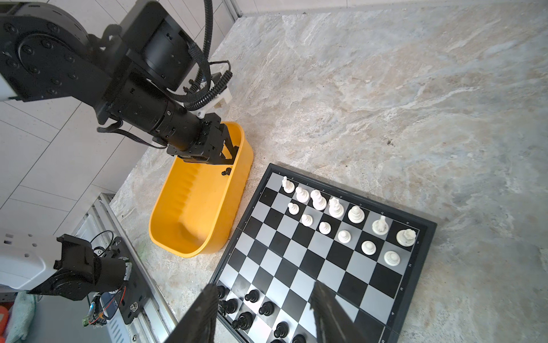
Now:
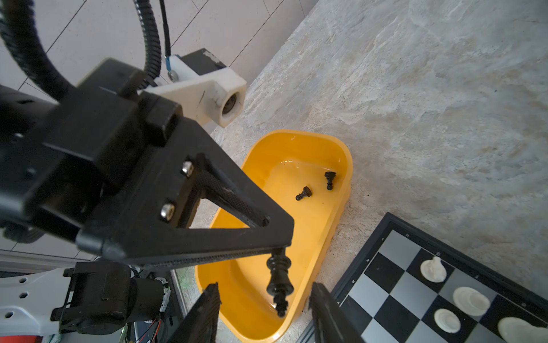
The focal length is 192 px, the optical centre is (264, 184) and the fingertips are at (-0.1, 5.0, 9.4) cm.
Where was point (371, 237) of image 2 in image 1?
[261, 179]
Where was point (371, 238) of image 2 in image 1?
[262, 180]
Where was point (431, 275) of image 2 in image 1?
[288, 190]
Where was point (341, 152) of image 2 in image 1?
[240, 131]
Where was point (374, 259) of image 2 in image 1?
[263, 191]
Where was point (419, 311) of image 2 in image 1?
[283, 210]
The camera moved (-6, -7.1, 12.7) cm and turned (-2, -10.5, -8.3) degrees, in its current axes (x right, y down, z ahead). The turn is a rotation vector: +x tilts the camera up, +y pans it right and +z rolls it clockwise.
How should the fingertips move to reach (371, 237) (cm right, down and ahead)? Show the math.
Match in image 1: (261, 179)
Lens distortion: small
Corrected for the turn = (261, 179) rotated by (2, 10.5, 8.3) degrees = (298, 174)
Shift in x = 298 - 371 = -73 px
Pixels from centre = 298 - 264 = 34 px
Depth = (focal length * move right - pixels from centre * move ahead) / shift = (192 * (-6) - 34 * 12.7) / (-73) = (-1152 - 431.8) / (-73) = -1583.8 / (-73) = 21.7 cm
Right of the camera: about 12.2 cm
Down from the camera: about 5.5 cm
Offset = (right, down, depth) - fingertips = (12.2, 5.5, 21.7) - (-0.1, 5.0, 9.4) = (12.3, 0.5, 12.3) cm
Would closing now pinch that exact spot? no
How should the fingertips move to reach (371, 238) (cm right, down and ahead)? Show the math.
Match in image 1: (262, 180)
Lens distortion: small
Corrected for the turn = (262, 180) rotated by (2, 10.5, 8.3) degrees = (299, 176)
Shift in x = 299 - 371 = -72 px
Pixels from centre = 299 - 264 = 35 px
Depth = (focal length * move right - pixels from centre * move ahead) / shift = (192 * (-6) - 35 * 12.7) / (-72) = (-1152 - 444.5) / (-72) = -1596.5 / (-72) = 22.2 cm
Right of the camera: about 12.5 cm
Down from the camera: about 5.8 cm
Offset = (right, down, depth) - fingertips = (12.5, 5.8, 22.2) - (-0.1, 5.0, 9.4) = (12.6, 0.8, 12.8) cm
Would closing now pinch that exact spot? no
